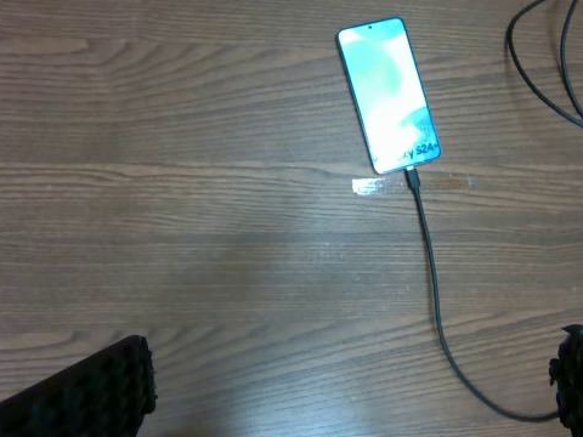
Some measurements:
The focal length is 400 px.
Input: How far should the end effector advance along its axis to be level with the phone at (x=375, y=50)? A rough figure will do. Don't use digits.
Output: three hundred seventy-eight millimetres
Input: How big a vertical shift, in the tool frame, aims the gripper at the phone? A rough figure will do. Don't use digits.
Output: up: forty-nine millimetres
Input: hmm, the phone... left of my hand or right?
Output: right
